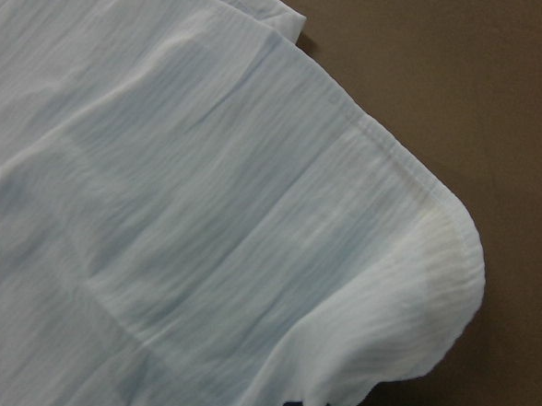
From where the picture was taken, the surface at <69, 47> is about 26 centimetres away.
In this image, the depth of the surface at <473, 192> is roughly 19 centimetres.
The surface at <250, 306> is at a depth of 20 centimetres.
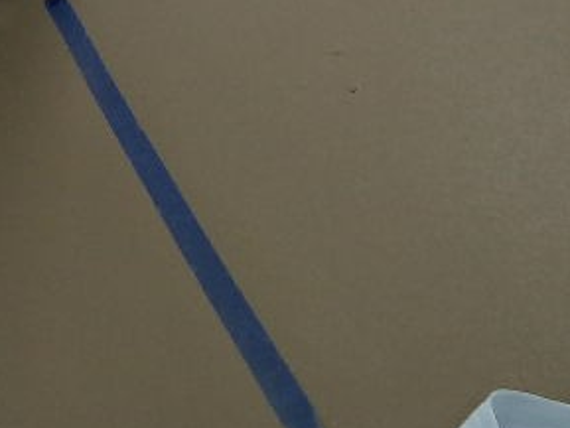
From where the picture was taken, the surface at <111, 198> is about 34 centimetres away.
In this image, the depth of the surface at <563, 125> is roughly 27 centimetres.
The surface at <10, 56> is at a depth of 41 centimetres.
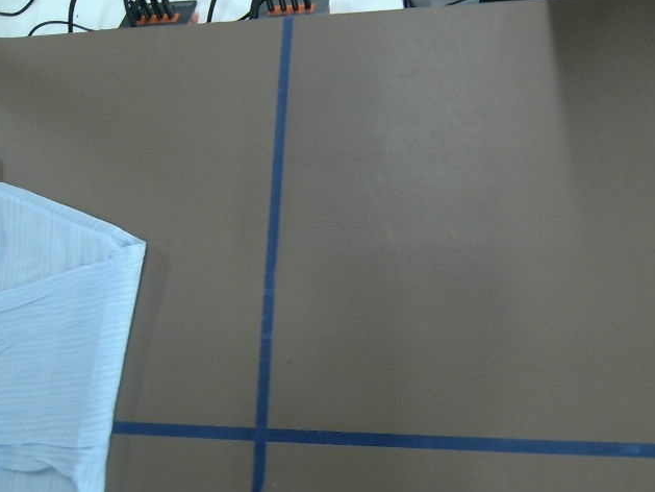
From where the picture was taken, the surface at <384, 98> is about 45 centimetres away.
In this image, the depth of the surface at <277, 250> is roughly 43 centimetres.
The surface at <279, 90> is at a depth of 47 centimetres.
